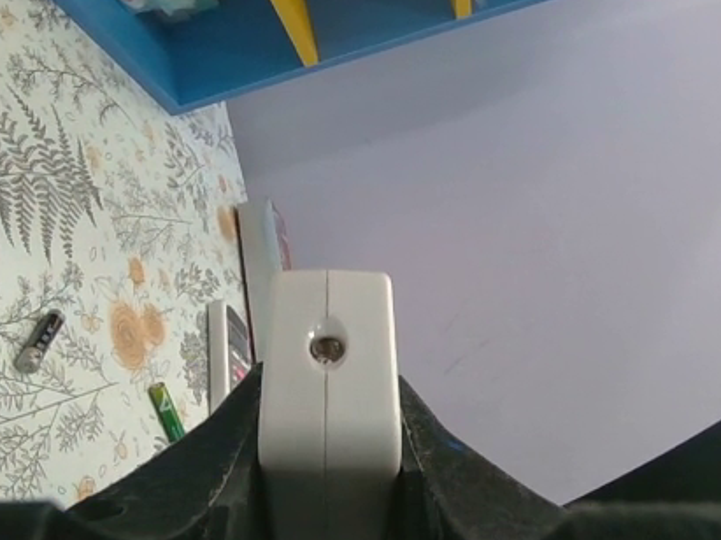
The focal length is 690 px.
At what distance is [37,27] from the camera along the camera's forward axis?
423mm

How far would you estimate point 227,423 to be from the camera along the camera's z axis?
0.350ft

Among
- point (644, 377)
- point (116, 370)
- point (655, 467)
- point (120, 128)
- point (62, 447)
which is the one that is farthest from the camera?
point (644, 377)

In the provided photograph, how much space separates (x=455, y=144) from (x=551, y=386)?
307 mm

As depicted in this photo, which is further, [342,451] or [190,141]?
[190,141]

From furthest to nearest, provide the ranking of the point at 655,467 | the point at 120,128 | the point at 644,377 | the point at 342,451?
the point at 644,377, the point at 120,128, the point at 655,467, the point at 342,451

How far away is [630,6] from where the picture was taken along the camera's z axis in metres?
0.82

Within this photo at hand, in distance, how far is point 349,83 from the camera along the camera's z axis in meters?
0.86

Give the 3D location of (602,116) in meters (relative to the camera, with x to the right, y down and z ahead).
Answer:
(0.280, -0.177, 0.812)

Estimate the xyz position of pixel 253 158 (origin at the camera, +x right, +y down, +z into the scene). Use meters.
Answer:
(-0.135, -0.140, 0.874)

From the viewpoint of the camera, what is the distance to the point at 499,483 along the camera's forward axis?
0.282 ft

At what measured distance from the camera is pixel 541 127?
82.2 cm

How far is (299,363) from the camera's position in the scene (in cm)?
9.7

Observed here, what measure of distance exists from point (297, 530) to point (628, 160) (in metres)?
0.79

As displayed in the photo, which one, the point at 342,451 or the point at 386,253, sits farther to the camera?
the point at 386,253

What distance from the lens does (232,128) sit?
881mm

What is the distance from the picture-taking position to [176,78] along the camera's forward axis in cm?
62.1

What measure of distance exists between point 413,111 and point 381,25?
0.847ft

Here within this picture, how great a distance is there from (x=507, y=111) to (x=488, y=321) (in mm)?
250

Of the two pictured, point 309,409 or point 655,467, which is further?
point 655,467

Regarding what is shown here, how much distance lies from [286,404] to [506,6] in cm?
55.5

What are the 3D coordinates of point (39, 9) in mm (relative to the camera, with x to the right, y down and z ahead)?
(-203, -164, 432)

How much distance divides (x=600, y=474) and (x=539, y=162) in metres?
0.36
